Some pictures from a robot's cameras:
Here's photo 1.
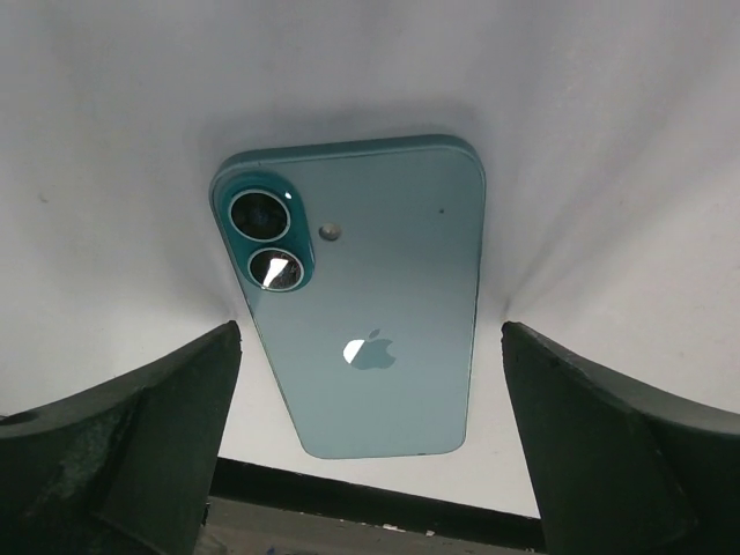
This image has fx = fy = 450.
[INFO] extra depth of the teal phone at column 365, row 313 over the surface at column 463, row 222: 25 mm
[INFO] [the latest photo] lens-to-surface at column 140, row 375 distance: 100 mm
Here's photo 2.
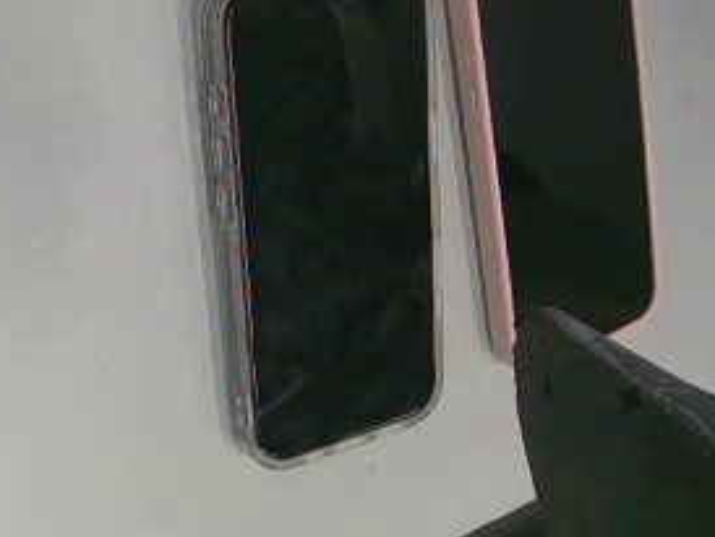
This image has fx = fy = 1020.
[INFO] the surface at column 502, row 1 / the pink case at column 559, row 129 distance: 51 mm
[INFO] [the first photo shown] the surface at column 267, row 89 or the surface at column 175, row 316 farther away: The surface at column 175, row 316
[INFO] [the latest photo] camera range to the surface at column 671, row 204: 415 mm
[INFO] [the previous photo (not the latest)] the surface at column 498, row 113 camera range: 109 mm
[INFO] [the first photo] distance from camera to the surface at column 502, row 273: 143 mm
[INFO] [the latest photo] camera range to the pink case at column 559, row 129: 356 mm
